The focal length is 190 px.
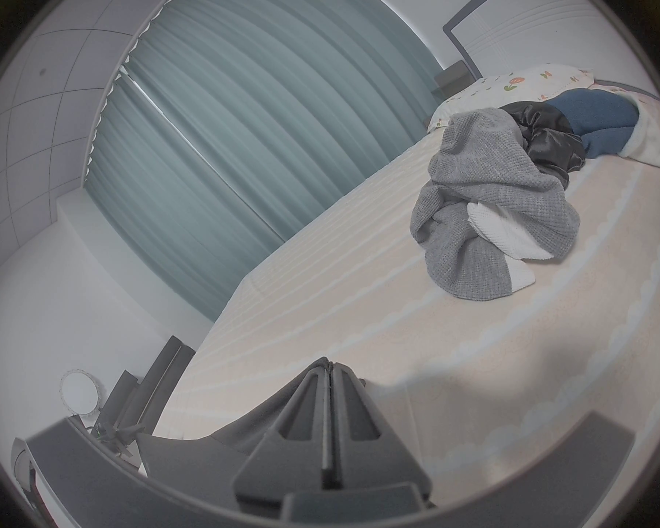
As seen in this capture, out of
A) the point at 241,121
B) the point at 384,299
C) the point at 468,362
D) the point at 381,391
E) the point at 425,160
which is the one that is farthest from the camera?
the point at 241,121

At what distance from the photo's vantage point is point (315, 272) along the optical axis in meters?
0.500

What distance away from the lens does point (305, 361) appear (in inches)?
10.40

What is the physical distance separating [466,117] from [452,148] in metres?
0.044

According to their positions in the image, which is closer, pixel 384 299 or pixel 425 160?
pixel 384 299

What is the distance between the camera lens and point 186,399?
469 mm

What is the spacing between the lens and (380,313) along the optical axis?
239 millimetres

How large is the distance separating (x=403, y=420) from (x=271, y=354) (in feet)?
0.956

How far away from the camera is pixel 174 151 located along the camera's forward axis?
3.642 ft

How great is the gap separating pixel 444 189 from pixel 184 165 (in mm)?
1777

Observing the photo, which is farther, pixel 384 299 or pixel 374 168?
pixel 374 168

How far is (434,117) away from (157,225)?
2.367 meters

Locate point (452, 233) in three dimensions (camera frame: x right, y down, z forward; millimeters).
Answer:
(138, -35, 192)

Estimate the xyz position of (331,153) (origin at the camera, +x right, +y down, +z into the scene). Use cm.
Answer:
(1.0, -74.1, 117.4)

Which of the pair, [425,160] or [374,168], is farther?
[374,168]

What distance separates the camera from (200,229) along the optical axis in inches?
58.76

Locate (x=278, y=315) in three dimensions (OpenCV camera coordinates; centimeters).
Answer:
(-13.1, 13.1, 46.1)

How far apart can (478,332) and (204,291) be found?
7.751 ft

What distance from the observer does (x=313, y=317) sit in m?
0.343

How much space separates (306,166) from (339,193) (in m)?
0.300

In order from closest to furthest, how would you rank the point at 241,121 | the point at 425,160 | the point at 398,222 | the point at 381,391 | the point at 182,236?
the point at 381,391 < the point at 398,222 < the point at 425,160 < the point at 241,121 < the point at 182,236

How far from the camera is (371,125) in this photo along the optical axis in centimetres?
107.3

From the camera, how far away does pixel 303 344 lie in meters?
0.304
